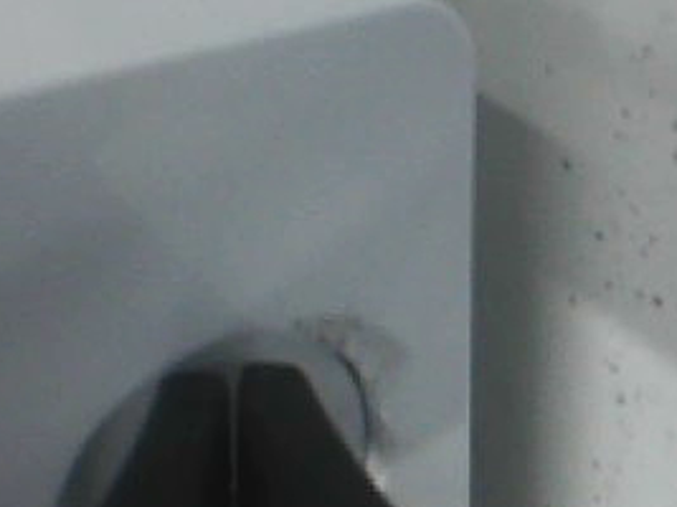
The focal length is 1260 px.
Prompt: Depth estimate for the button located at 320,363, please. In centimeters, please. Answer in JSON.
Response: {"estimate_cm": 12.2}

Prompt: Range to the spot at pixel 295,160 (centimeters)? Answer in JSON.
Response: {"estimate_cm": 11.3}

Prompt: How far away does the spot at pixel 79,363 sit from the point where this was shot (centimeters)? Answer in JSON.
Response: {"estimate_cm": 10.8}

